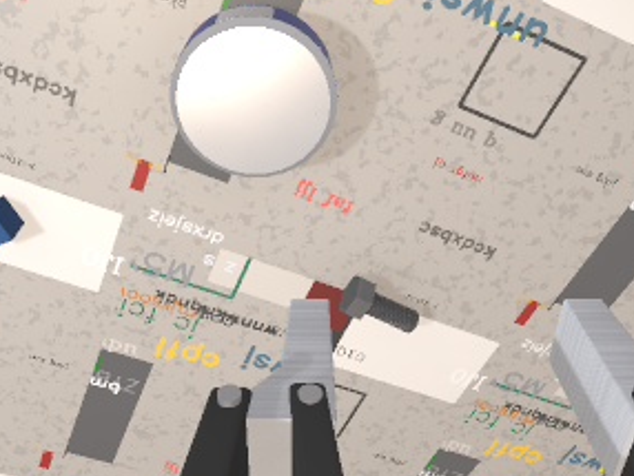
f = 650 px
How far does the camera sit from the can near (253, 91) (centimeters)? Return JSON.
=> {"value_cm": 32}
How far does the camera sit from the bolt near (380, 306) (centimeters)? Return JSON.
=> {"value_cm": 41}
How far does the camera sit from the spot at (377, 244) (centimeters)? Return JSON.
=> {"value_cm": 41}
How far does the camera sit from the spot at (537, 129) (centimeters)? Return JSON.
=> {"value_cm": 37}
How far does the camera sit from the spot at (302, 171) (centimeters)? Return JSON.
=> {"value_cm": 38}
